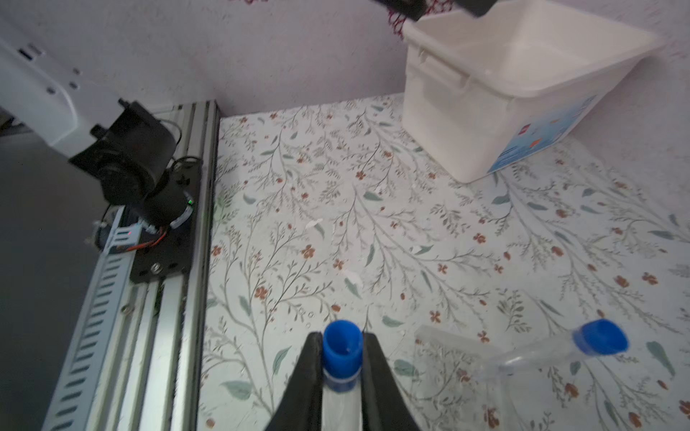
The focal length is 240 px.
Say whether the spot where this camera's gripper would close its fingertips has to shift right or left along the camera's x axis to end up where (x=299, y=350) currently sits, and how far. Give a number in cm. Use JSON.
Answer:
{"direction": "left", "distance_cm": 4.6}

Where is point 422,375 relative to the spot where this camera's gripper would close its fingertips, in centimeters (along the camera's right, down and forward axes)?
(8.5, 11.3, 15.9)

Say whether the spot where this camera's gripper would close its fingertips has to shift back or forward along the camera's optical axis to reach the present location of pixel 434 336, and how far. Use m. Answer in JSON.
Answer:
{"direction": "forward", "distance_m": 0.181}

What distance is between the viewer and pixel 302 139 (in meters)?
0.48

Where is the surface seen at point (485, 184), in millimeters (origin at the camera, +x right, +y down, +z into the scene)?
(246, -40, 415)

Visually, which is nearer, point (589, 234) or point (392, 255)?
point (392, 255)

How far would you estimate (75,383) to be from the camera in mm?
246

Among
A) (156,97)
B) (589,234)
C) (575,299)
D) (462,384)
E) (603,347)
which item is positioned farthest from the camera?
(156,97)

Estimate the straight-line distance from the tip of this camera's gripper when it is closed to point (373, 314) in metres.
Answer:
0.21

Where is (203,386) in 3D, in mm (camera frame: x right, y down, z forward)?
(-142, 170, 247)

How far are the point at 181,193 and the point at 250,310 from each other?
7.43 inches

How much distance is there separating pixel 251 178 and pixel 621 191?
0.63m

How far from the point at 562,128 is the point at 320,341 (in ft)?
1.79

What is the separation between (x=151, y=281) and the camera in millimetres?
308

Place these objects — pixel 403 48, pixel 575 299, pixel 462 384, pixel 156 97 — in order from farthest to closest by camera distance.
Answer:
pixel 403 48, pixel 156 97, pixel 575 299, pixel 462 384

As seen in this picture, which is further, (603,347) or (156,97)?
(156,97)

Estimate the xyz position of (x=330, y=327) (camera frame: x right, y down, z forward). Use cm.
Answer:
(-0.5, 4.2, 9.2)

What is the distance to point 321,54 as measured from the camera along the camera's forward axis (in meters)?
0.56

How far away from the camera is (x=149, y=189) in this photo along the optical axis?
0.28 meters

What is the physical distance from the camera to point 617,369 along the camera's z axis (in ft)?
0.85

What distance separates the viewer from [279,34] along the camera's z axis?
0.51 meters

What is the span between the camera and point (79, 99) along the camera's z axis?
8.79 inches

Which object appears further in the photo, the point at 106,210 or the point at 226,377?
the point at 106,210

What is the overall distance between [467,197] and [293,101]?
46.7 centimetres

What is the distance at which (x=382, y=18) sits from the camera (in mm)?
537

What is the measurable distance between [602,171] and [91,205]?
872 mm

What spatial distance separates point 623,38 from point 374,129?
408 millimetres
